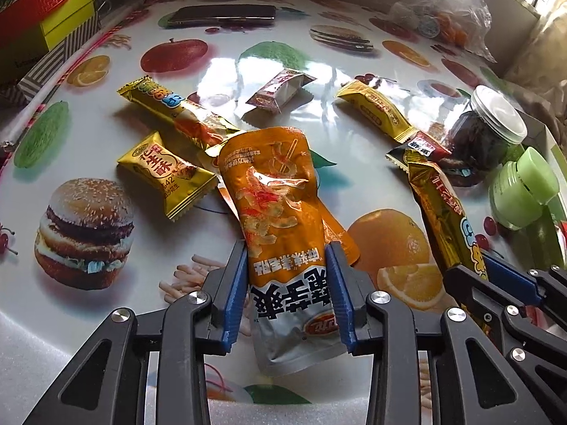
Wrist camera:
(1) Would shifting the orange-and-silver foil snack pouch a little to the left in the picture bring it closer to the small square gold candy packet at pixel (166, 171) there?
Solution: yes
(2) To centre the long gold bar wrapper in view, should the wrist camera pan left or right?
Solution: left
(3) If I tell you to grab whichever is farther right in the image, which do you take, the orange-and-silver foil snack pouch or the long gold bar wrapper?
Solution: the orange-and-silver foil snack pouch
